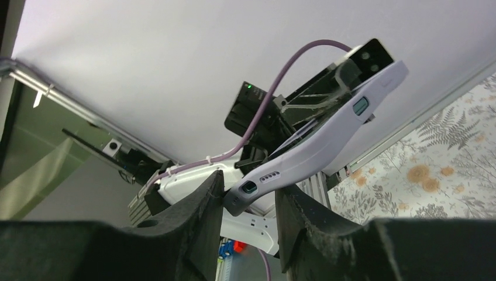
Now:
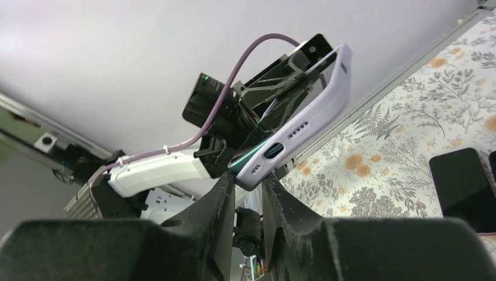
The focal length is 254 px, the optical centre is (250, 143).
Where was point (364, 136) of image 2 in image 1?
[432, 144]
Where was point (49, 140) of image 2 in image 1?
[115, 145]
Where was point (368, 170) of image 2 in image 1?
[437, 184]
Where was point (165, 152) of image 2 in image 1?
[208, 162]
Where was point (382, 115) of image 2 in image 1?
[455, 120]
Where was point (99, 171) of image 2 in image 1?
[152, 179]
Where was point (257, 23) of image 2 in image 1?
[306, 24]
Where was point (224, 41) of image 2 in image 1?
[272, 46]
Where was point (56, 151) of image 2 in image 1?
[120, 155]
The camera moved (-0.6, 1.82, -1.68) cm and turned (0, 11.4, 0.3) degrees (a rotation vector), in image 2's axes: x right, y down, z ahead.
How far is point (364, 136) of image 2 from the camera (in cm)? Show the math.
Same point in image 1: (432, 144)
Lens distortion: small
Corrected for the turn = (432, 144) rotated by (0, -11.4, -0.3) degrees = (364, 143)
Parallax in y = 143 − 136 = 7 px, too small to triangulate
Depth by eye ≈ 62.6 cm
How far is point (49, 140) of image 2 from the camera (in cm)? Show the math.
Same point in image 1: (115, 145)
Lens distortion: small
Corrected for the turn = (115, 145) rotated by (0, -11.4, -0.3) degrees = (41, 146)
Parallax in x = 41 − 49 = -8 px, too small to triangulate
Depth by eye ≈ 71.8 cm
